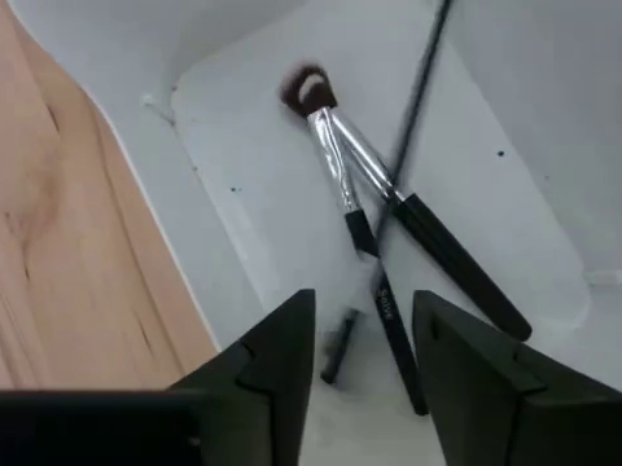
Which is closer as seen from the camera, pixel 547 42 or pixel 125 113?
pixel 547 42

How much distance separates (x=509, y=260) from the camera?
6.60 inches

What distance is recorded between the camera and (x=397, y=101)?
0.179m

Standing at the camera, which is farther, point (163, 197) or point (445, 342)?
point (163, 197)

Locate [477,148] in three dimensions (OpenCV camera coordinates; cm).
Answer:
(7.0, -3.6, 17.4)

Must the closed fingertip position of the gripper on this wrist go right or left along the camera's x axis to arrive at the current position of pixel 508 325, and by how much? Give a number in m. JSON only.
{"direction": "right", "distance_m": 0.062}

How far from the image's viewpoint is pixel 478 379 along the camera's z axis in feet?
0.225

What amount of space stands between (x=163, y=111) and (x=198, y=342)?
102mm

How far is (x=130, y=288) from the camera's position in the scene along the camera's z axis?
7.41 inches

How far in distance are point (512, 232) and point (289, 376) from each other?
0.438ft

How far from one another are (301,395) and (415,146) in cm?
12.5

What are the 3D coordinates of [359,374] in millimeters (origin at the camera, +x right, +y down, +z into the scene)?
(20, 58, 171)

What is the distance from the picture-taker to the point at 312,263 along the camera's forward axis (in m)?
0.177

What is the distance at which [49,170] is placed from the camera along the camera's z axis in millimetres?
199

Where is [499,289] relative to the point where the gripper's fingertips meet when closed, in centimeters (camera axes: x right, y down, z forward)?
(5.9, 0.3, 5.3)

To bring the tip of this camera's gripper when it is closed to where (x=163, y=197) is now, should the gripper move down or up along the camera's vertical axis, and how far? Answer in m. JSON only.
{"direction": "up", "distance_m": 0.031}

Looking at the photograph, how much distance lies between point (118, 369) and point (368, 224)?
0.125 meters

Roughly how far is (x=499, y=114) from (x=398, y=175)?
0.049 metres

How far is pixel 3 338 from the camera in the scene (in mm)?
192

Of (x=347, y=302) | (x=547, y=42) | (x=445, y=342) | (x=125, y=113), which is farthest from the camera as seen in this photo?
(x=347, y=302)

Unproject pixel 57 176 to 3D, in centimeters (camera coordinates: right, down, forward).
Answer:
(-11.7, -2.6, 19.8)

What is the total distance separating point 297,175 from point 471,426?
0.420 feet

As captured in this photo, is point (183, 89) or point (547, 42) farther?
point (183, 89)

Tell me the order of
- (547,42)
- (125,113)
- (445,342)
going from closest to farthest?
(445,342), (547,42), (125,113)

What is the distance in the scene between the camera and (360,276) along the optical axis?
174 mm

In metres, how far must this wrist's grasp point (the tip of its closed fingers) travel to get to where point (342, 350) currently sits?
0.070

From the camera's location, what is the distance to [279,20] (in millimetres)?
187
